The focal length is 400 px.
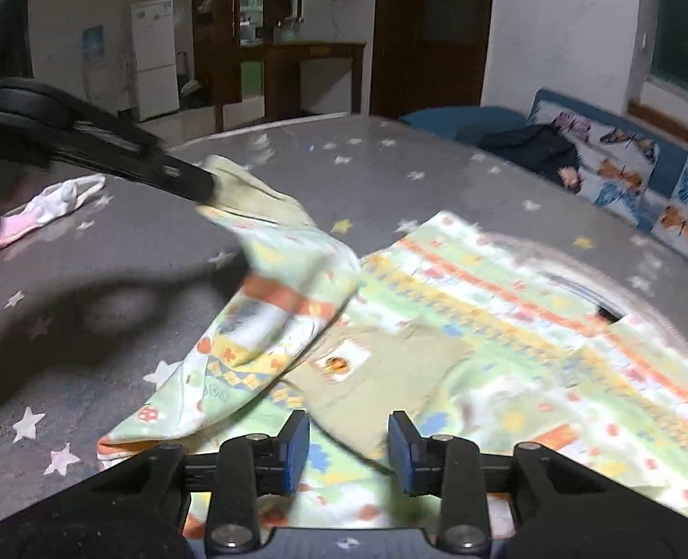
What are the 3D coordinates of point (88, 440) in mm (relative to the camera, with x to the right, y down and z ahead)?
(-140, 83, 170)

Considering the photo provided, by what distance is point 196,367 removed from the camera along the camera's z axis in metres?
0.180

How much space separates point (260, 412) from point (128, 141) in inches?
5.84

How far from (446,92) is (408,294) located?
7.319 feet

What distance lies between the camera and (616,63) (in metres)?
1.288

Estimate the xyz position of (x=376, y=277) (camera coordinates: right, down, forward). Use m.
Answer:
(0.024, -0.002, 0.293)

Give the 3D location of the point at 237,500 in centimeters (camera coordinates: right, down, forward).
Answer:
(-2.0, 4.0, 6.3)

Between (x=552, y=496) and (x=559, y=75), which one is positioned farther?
(x=559, y=75)

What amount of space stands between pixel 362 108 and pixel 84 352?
269.4cm

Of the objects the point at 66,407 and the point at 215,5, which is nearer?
the point at 66,407

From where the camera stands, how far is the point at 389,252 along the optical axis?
1.062 feet

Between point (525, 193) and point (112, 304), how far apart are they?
506 millimetres

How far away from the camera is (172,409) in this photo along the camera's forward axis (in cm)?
16.0

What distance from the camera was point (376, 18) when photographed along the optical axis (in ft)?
7.261

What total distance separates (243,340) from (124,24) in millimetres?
4640

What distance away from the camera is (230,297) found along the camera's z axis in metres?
0.280

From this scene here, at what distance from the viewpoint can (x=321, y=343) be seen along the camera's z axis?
0.228 metres

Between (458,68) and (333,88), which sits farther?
(333,88)

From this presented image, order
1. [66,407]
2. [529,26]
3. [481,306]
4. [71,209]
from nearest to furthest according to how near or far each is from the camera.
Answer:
[66,407] < [481,306] < [71,209] < [529,26]

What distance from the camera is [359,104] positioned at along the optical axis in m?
2.591

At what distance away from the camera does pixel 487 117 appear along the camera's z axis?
4.846 ft

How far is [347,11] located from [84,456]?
2.859 meters

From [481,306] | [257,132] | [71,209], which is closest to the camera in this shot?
[481,306]
